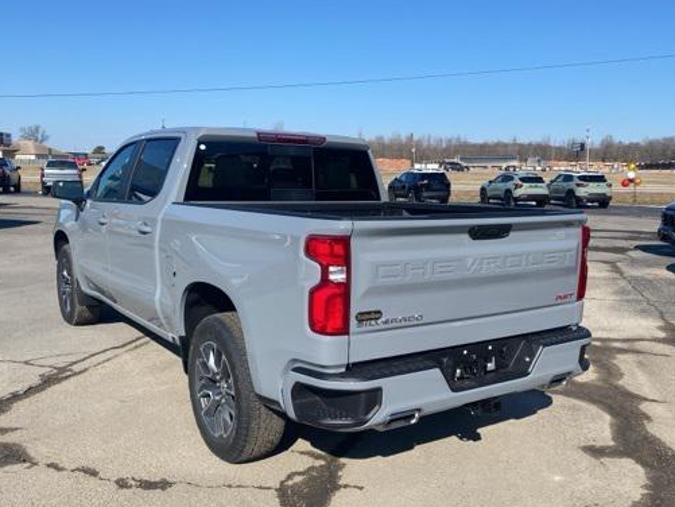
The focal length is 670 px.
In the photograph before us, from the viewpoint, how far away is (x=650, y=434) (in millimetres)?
4422

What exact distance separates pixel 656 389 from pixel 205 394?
3631 mm

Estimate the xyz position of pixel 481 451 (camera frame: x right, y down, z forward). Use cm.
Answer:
(90, 123, 413)

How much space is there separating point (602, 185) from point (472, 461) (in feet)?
95.1

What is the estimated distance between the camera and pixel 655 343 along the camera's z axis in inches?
266

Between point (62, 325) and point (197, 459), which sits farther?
point (62, 325)

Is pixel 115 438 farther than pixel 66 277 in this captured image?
No

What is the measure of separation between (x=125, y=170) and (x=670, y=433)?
180 inches

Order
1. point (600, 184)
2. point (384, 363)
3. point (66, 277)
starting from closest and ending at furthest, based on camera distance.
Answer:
point (384, 363) → point (66, 277) → point (600, 184)

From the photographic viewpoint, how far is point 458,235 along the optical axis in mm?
3373

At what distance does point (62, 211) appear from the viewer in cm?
706

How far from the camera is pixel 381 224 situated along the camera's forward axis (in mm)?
3063

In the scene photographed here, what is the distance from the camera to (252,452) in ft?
12.4

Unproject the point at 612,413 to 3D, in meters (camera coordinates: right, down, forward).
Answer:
(2.00, 1.16, 4.80)

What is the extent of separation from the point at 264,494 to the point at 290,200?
235 cm

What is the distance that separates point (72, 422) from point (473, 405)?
8.96 feet

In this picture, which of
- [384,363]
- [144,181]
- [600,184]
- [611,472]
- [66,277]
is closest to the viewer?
[384,363]

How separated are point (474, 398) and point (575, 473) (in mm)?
924

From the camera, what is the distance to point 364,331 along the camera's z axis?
3.12m

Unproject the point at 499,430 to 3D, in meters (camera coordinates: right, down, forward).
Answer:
(1.09, 1.20, 4.47)

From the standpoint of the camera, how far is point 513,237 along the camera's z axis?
3.64 meters

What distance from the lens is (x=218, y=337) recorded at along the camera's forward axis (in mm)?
3769

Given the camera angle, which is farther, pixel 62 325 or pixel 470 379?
pixel 62 325
